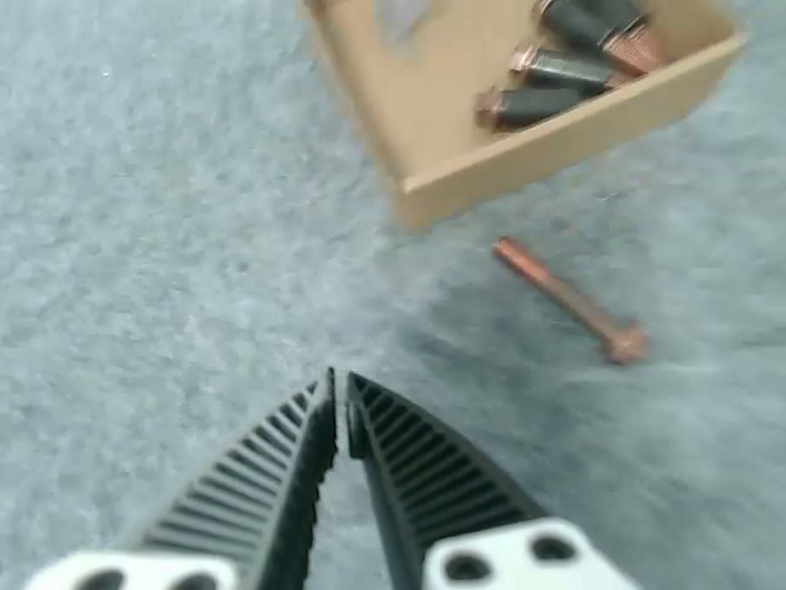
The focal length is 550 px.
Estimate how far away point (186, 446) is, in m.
0.232
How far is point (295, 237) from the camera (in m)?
0.257
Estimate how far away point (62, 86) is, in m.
0.300
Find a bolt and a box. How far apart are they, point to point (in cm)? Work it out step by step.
Bolt: pixel (568, 299), depth ≈ 22.6 cm
Box: pixel (553, 140), depth ≈ 22.4 cm
Offset across the image ≈ 6.4 cm
Depth offset = 22.6 - 22.4 = 0.2 cm
Distance = √(offset across the image² + depth offset²) = √(6.4² + 0.2²) = 6.4 cm
